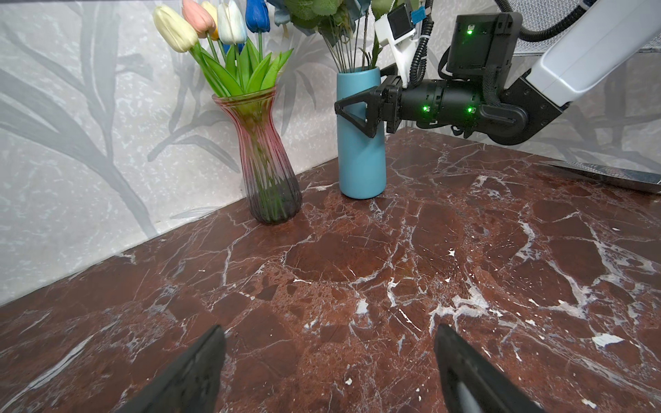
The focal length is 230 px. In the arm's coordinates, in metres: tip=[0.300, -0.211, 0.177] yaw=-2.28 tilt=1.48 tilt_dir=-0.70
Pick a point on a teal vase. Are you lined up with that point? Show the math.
Teal vase: at (361, 151)
Spot straight below the gripper: below the picture
Error right in the picture ≈ 0.056 m
Error up in the picture ≈ 0.357 m
Picture right, in the arm's axes = (cos(yaw), sin(yaw)) = (cos(-2.28), sin(-2.28)) = (-0.651, -0.759)
Picture up, in the arm's axes = (-sin(yaw), cos(yaw)) = (0.759, -0.651)
Move = error right × picture right + error up × picture up = 0.056 × (-0.651, -0.759) + 0.357 × (0.759, -0.651) = (0.235, -0.275) m
Goal = tip + move = (0.300, -0.211) + (0.235, -0.275) = (0.535, -0.486) m
Length of the move = √(0.235² + (-0.275)²) = 0.362 m
Lined up (within 0.02 m)? 0.362 ≥ 0.02, so no
